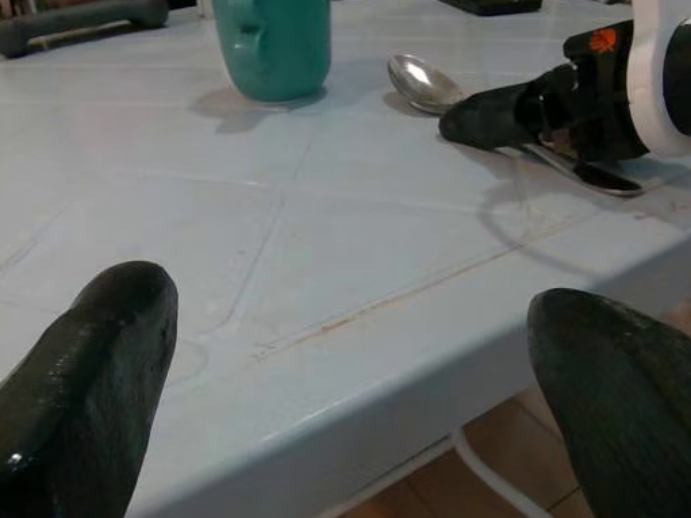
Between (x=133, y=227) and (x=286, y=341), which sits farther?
(x=133, y=227)

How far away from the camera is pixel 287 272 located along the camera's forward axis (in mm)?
210

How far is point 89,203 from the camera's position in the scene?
0.27 meters

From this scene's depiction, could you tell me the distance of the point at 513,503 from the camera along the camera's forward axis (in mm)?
877

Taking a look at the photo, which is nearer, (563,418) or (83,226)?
(563,418)

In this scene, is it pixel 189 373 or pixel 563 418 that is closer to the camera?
pixel 563 418

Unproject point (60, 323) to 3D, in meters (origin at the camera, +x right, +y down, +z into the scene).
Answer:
(-0.038, 0.009, 0.071)

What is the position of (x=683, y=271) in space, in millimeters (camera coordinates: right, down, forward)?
(139, 5, 232)

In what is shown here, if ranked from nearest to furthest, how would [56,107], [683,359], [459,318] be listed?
[683,359]
[459,318]
[56,107]

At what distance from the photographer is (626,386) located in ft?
0.24

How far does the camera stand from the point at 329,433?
0.512 feet

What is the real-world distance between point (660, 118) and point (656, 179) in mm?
42

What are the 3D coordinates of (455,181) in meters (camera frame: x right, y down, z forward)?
(0.052, -0.037, 0.267)

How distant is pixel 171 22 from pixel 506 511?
0.88 meters

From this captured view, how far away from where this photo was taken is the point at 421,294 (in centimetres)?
19.7

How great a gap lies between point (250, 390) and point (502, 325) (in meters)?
0.09

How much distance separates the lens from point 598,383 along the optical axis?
7.9cm

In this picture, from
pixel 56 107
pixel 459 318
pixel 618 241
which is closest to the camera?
pixel 459 318

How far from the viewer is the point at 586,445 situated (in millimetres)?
81

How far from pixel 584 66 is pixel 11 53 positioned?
0.59m

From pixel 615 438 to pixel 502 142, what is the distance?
228mm

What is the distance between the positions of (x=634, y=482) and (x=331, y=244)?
165mm

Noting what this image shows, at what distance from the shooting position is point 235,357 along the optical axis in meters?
0.17
